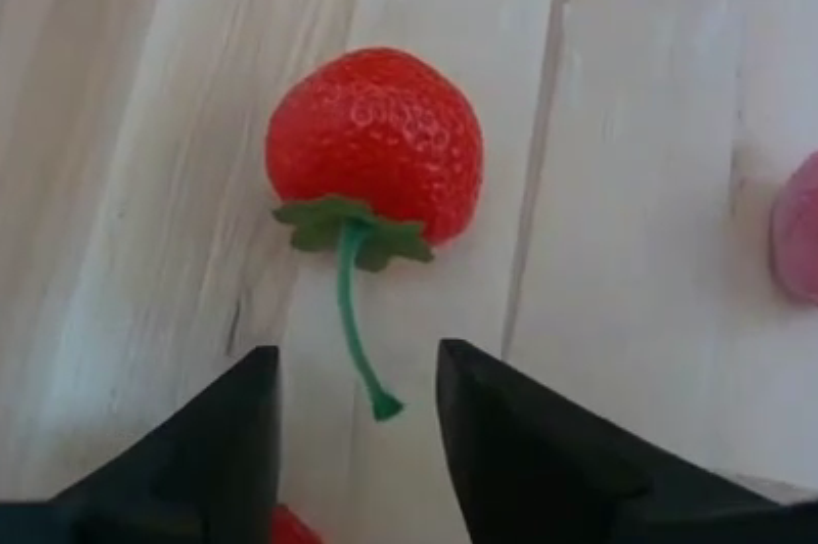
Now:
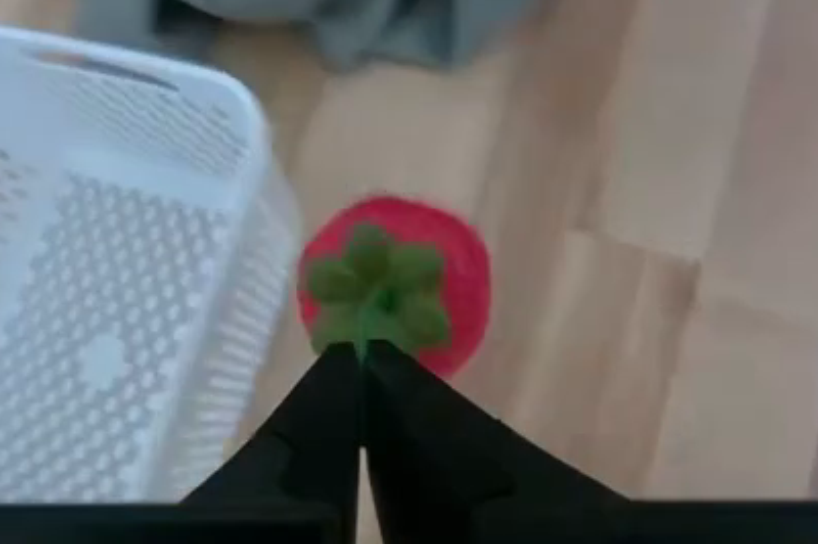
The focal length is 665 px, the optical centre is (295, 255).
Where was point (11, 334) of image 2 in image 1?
out of view
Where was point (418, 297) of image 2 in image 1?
moved
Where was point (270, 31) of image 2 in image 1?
out of view
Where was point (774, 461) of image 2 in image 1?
[506, 12]
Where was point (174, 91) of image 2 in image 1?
out of view
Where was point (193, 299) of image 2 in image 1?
out of view
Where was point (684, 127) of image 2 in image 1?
out of view
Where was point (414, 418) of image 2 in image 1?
on the gripper
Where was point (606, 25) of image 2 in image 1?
out of view
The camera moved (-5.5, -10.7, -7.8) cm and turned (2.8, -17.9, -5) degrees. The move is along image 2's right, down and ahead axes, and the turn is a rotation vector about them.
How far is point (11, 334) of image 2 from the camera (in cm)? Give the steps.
Match in image 1: out of view, so can't triangulate
Depth by eye ≈ 29.1 cm
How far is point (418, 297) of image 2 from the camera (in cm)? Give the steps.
Match in image 1: it moved, so can't triangulate
Depth by eye ≈ 11.9 cm
